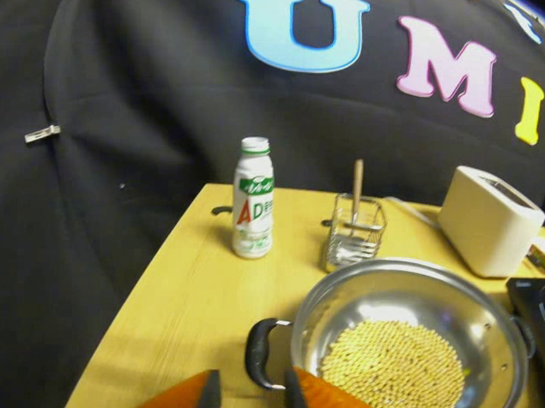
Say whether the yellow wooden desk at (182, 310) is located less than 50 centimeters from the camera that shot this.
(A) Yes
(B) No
A
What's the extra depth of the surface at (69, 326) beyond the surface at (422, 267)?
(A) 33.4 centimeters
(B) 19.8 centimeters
B
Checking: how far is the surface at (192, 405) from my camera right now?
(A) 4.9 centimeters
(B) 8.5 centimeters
B
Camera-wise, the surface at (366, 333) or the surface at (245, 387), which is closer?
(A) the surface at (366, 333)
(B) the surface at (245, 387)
B
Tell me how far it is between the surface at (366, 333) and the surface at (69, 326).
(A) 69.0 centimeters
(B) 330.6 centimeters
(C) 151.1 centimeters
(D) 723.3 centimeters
A
